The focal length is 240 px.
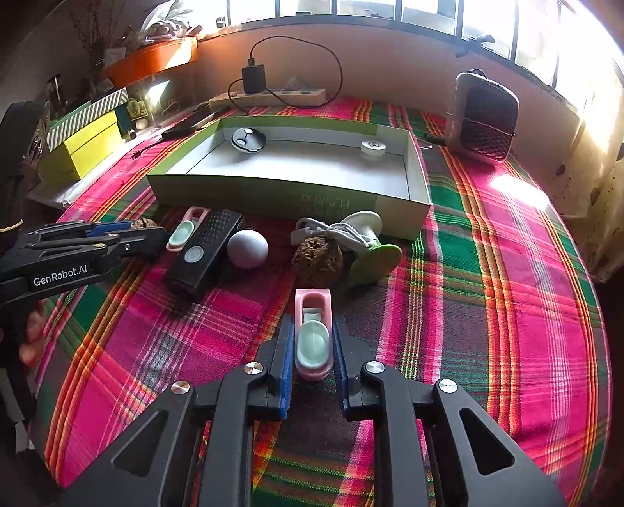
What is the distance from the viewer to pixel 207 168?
240 millimetres

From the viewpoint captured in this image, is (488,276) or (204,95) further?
(204,95)

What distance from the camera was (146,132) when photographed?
408 millimetres

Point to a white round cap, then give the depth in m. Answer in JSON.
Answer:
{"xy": [373, 149], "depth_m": 0.224}

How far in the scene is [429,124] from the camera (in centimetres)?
37.2

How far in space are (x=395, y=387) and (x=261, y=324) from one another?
0.277 ft

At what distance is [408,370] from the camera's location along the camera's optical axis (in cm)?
11.2

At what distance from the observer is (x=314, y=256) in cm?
13.1

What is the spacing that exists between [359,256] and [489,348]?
0.106m

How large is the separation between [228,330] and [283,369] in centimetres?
6.1

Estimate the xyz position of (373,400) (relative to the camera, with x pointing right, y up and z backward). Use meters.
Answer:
(0.021, -0.045, -0.067)

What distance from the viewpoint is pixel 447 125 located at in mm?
266

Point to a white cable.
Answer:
(339, 233)

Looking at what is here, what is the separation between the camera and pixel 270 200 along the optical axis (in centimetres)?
17.1

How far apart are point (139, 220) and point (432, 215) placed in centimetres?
25.1

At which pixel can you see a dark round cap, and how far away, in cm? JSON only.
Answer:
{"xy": [248, 140], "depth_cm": 24.7}

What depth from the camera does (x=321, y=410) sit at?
0.332ft

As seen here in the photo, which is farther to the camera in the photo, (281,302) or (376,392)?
(281,302)

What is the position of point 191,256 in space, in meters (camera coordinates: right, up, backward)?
(-0.073, 0.003, -0.134)

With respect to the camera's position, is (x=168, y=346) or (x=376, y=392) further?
(x=168, y=346)
